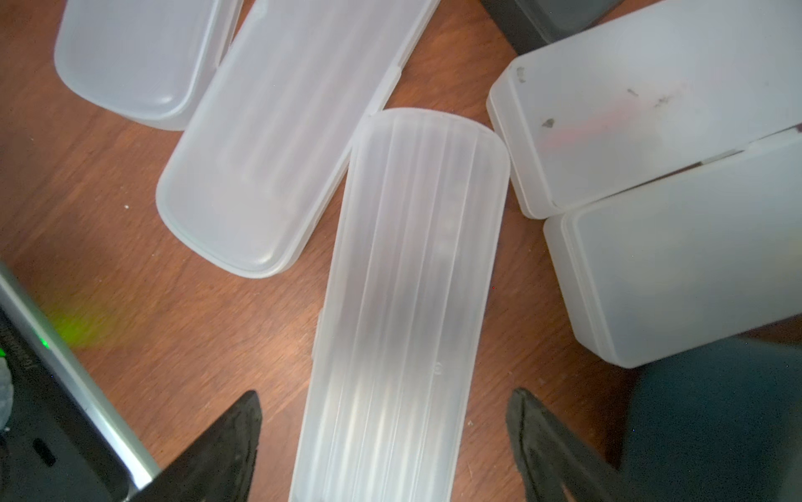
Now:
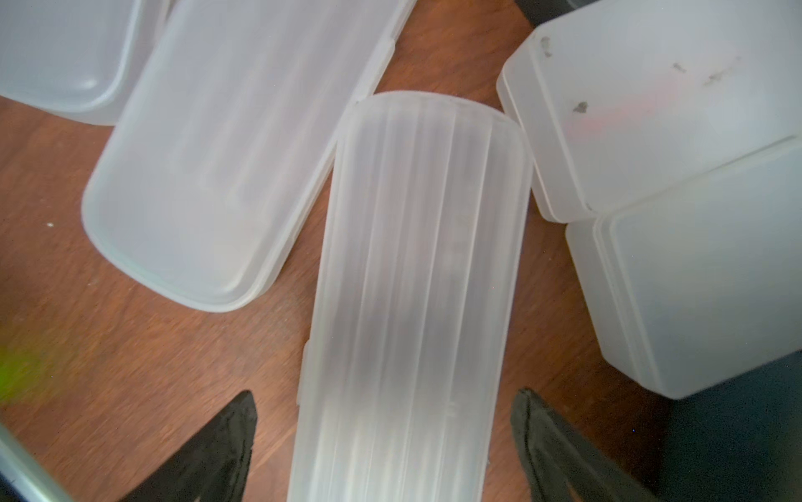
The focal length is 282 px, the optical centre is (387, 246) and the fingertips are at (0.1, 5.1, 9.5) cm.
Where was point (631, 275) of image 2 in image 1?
[591, 264]
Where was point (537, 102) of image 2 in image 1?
[514, 118]
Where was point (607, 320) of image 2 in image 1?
[574, 303]
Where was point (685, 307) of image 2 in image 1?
[640, 294]
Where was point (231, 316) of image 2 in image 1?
[262, 284]
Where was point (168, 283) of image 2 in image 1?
[216, 253]
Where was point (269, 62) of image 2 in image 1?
[302, 82]
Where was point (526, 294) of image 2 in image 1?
[507, 279]
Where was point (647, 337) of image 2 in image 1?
[604, 318]
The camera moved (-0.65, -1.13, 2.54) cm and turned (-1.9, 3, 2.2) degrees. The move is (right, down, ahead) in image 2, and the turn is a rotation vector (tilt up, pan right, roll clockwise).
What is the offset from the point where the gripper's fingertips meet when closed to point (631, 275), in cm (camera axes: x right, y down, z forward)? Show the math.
Same point in image 1: (591, 264)
Lens distortion: small
Without the rotation = (591, 264) rotated by (1.9, -3, -2.2) degrees = (569, 247)
Shift in x = 569 - 631 = -62 px
Pixels from centre = 569 - 387 = 182 px
Depth = (focal length * move right - pixels from centre * move ahead) / shift = (282 * (-0.65) - 182 * 2.54) / (-62) = (-183.3 - 462.28) / (-62) = -645.58 / (-62) = 10.4 cm
Right of the camera = (x - centre x) * depth / focal length = (631 - 387) * 10.4 / 282 = 9.0 cm
Down from the camera = (y - centre y) * depth / focal length = (275 - 246) * 10.4 / 282 = 1.1 cm
Offset = (right, down, depth) - fingertips = (9.0, 1.1, 10.4) - (0.1, 5.1, 9.5) = (8.9, -4.0, 0.9) cm
Between the fingers? no
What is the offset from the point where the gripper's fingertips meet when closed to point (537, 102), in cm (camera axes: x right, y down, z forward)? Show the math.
Same point in image 1: (514, 118)
Lens distortion: small
Without the rotation = (514, 118) rotated by (1.9, -3, -2.2) degrees = (493, 105)
Shift in x = 493 - 537 = -44 px
Pixels from centre = 493 - 387 = 106 px
Depth = (focal length * move right - pixels from centre * move ahead) / shift = (282 * (-0.65) - 106 * 2.54) / (-44) = (-183.3 - 269.24) / (-44) = -452.54 / (-44) = 10.3 cm
Right of the camera ≈ 5.5 cm
Down from the camera ≈ -4.9 cm
Offset = (right, down, depth) - fingertips = (5.5, -4.9, 10.3) - (0.1, 5.1, 9.5) = (5.4, -10.0, 0.8) cm
Between the fingers? no
